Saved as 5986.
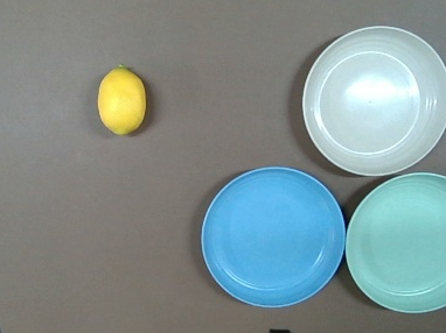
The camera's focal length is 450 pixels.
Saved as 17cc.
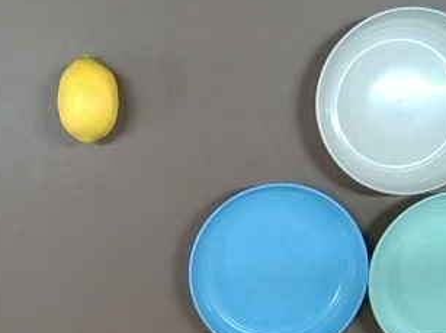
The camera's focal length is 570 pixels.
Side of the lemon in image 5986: left.
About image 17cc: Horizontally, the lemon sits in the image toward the left.
